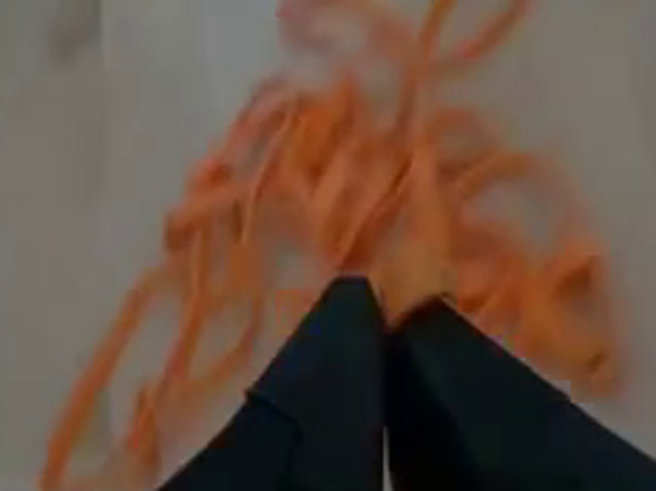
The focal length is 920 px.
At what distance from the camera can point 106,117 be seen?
0.331 meters

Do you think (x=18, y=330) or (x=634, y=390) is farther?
(x=18, y=330)

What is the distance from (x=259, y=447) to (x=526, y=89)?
9.48 inches

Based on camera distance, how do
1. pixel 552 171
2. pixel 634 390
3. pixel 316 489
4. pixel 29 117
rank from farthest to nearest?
pixel 29 117
pixel 552 171
pixel 634 390
pixel 316 489

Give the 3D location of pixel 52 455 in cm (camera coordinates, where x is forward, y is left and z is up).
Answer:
(27.3, 8.1, -6.1)

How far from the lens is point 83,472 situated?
0.269 metres

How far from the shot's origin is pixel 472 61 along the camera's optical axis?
30.0cm

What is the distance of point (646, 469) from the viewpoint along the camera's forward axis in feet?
0.213

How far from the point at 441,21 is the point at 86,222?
13.9cm

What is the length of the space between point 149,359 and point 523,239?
11.6cm

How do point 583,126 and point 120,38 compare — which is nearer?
point 583,126

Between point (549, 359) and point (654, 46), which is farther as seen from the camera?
point (654, 46)

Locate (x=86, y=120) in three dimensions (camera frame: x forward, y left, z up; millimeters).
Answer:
(333, 89, 46)

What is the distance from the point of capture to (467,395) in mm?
76

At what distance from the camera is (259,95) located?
1.037ft

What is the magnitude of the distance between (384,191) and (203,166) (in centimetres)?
6.4

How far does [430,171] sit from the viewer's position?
0.278 metres

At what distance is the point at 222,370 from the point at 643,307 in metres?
0.118

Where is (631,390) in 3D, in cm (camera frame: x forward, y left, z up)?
(24.1, -7.7, -3.6)

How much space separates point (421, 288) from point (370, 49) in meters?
0.097

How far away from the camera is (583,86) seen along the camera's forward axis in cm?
28.5

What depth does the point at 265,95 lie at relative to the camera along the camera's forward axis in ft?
1.033

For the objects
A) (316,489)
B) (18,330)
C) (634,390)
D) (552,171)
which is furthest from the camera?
(18,330)
